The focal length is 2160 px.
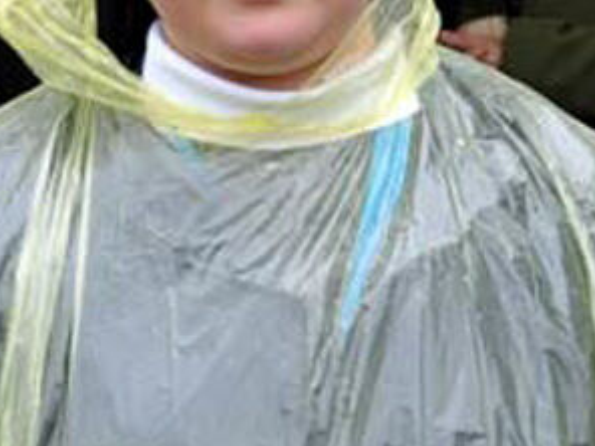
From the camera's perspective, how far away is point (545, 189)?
1.38 meters

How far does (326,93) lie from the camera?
1328mm

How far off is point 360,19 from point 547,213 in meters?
0.17

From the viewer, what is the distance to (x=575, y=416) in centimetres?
132

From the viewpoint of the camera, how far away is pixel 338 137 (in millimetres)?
1339

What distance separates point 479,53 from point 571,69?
0.38ft

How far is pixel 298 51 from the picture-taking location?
130 centimetres

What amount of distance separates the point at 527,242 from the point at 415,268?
0.27 feet

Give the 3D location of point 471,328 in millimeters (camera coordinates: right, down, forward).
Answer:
(106, 64, 1311)

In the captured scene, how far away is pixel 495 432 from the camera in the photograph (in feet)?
4.24

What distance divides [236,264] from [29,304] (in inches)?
5.0

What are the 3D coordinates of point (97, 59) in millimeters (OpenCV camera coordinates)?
(-125, -103, 1357)

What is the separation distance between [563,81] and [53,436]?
1.27m

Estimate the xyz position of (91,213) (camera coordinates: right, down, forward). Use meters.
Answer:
(-0.13, -0.01, 1.33)

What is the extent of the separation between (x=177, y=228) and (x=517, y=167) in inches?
8.8

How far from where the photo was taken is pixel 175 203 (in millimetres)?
1328

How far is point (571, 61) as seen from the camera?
2.47m

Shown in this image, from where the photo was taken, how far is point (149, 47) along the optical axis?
4.46 feet
